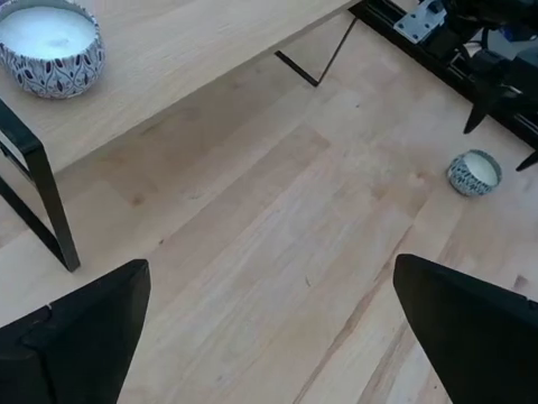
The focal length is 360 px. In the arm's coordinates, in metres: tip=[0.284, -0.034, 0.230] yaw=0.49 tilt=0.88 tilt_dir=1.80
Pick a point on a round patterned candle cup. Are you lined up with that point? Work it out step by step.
Round patterned candle cup: pixel (45, 29)
Going straight down, the gripper lands at: (165, 354)
Error right in the image ≈ -0.111 m
Error up in the image ≈ 0.167 m
Image right, in the arm's axes = (cos(yaw), sin(yaw)) = (cos(0.49), sin(0.49)) = (0.882, 0.471)
Image up, in the arm's axes = (-sin(yaw), cos(yaw)) = (-0.471, 0.882)
Move = error right × image right + error up × image up = -0.111 × (0.882, 0.471) + 0.167 × (-0.471, 0.882) = (-0.177, 0.095) m
Goal = tip + move = (0.284, -0.034) + (-0.177, 0.095) = (0.107, 0.061) m
Distance to move = √((-0.177)² + 0.095²) = 0.201 m
Lined up (within 0.02 m)? 0.201 ≥ 0.02, so no
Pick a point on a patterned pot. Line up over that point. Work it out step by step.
Patterned pot: pixel (55, 77)
Going straight down, the gripper lands at: (165, 354)
Error right in the image ≈ -0.098 m
Error up in the image ≈ 0.133 m
Image right, in the arm's axes = (cos(yaw), sin(yaw)) = (cos(0.49), sin(0.49)) = (0.882, 0.471)
Image up, in the arm's axes = (-sin(yaw), cos(yaw)) = (-0.471, 0.882)
Move = error right × image right + error up × image up = -0.098 × (0.882, 0.471) + 0.133 × (-0.471, 0.882) = (-0.149, 0.071) m
Goal = tip + move = (0.284, -0.034) + (-0.149, 0.071) = (0.135, 0.037) m
Distance to move = √((-0.149)² + 0.071²) = 0.165 m
Lined up before the move (within 0.02 m)? 0.165 ≥ 0.02, so no
